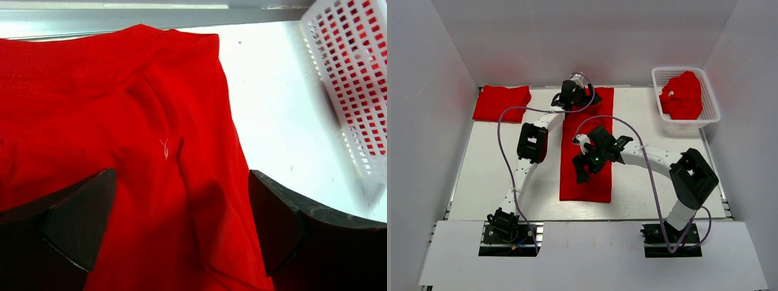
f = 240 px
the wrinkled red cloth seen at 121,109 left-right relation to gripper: Left
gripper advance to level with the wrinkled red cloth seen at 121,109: 1.8 inches
